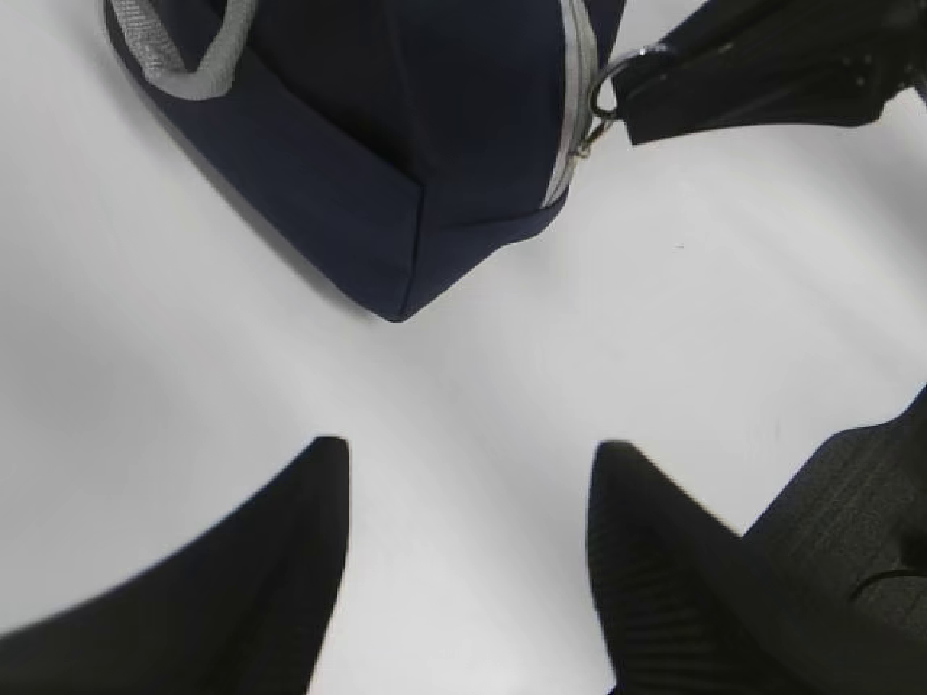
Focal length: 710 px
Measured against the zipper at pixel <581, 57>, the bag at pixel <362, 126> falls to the left in the image.
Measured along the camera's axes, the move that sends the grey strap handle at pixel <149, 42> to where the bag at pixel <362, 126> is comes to 10 cm to the right, 5 cm down and 5 cm back.
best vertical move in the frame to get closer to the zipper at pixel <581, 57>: up
